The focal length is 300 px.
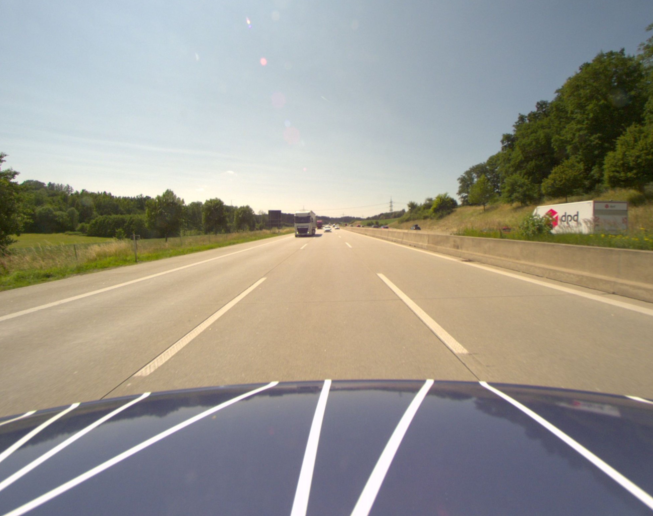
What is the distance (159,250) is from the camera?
22.8 meters

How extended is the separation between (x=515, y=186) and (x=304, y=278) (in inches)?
2535

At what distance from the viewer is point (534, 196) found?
56.4m

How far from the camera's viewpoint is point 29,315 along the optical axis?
21.1ft

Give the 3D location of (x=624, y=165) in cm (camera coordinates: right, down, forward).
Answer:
(3481, -1080, 3409)

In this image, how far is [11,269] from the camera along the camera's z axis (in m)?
12.8

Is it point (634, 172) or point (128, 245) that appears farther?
point (634, 172)

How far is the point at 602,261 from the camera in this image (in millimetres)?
6393

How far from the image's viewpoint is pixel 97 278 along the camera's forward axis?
11.0 m

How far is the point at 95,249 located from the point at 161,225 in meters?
25.2

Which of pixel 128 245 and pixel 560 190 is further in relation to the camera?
pixel 560 190

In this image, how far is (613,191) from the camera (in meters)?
41.4

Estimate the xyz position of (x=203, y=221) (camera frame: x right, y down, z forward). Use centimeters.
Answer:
(-2259, -690, 5519)

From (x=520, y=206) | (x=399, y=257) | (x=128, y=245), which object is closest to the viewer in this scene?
(x=399, y=257)

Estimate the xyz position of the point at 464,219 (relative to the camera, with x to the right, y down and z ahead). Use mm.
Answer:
(34862, -9912, 75282)

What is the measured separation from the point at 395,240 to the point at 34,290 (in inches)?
889

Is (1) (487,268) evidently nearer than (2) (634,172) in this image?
Yes

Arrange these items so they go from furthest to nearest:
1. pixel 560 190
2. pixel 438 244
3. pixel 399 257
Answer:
pixel 560 190, pixel 438 244, pixel 399 257

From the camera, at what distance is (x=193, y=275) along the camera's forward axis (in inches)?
432

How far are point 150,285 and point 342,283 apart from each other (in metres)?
5.88

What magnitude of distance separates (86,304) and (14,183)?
64.7 feet

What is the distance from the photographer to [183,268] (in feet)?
43.0

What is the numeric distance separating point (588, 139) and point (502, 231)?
200 feet
